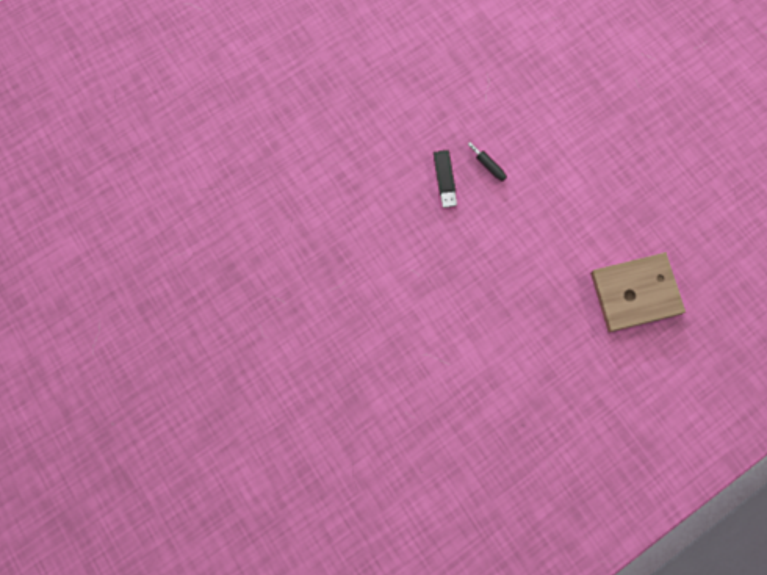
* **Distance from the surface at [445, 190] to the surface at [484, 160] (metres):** 0.043 m
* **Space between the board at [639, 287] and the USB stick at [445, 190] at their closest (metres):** 0.128 m
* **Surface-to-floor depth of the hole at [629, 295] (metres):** 0.009 m
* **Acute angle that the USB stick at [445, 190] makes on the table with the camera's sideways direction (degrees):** 82°
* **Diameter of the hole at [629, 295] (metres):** 0.011 m
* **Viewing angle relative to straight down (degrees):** 13°
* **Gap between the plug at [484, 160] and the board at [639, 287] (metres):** 0.109 m
